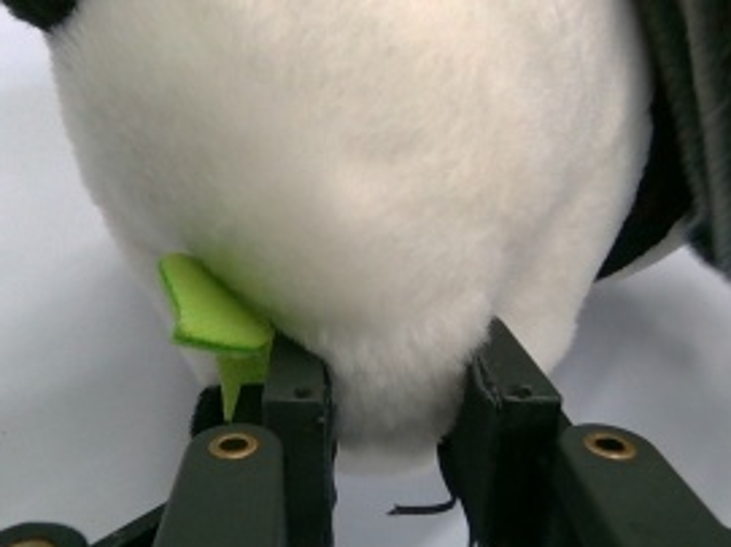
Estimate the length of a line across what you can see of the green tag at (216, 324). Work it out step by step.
Actual size ≈ 2.3 cm
Endpoints: (170, 257), (255, 382)
Size in the image = √((255 − 170)² + (382 − 257)²) = 151 px
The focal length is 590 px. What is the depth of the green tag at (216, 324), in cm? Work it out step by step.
Distance = focal length × actual size / size in the image = 590 × 2.3 / 151 = 9.0 cm
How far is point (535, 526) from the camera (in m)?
0.081
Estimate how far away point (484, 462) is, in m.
0.079
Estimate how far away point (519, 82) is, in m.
0.100
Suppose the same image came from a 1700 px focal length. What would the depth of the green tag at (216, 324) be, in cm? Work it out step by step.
Distance = focal length × actual size / size in the image = 1700 × 2.3 / 151 = 25.9 cm
